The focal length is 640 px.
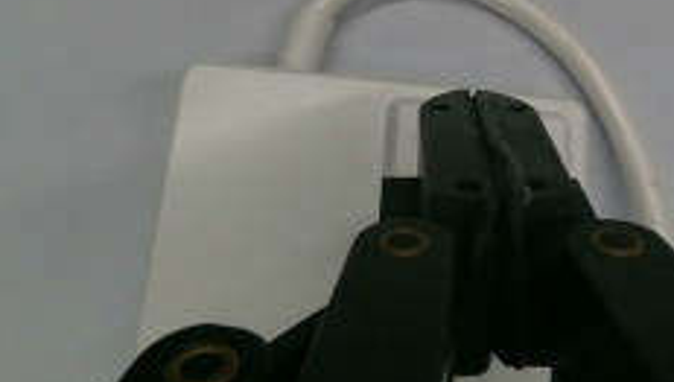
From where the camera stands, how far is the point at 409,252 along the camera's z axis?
0.074 metres

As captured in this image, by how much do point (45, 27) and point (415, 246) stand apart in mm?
127

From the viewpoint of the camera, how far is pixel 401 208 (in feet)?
0.293

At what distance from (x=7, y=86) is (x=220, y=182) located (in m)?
0.067

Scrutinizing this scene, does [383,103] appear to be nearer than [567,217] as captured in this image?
No

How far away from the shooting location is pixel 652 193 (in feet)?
0.455

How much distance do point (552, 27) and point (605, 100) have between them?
2.4cm

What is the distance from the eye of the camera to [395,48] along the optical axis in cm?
16.0

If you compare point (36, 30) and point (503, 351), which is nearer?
point (503, 351)

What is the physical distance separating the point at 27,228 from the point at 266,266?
0.203ft

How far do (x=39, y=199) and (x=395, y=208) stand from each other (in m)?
0.099

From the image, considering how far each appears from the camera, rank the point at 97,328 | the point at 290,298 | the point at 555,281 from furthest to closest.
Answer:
the point at 97,328, the point at 290,298, the point at 555,281

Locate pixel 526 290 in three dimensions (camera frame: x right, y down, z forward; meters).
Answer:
(0.024, 0.013, 0.079)

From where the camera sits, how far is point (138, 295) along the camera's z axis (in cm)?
14.9

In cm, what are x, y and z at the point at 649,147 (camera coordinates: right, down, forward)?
(8.1, -1.1, 15.4)

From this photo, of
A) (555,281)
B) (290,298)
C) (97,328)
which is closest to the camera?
(555,281)

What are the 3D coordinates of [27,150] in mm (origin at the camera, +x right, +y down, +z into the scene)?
(-70, -10, 156)

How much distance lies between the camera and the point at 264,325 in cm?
12.3

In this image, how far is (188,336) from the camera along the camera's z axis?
0.067m

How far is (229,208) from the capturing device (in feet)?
0.419

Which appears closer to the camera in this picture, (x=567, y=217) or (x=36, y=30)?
(x=567, y=217)

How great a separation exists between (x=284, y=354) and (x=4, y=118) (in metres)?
0.119

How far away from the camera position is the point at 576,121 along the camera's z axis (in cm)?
13.0
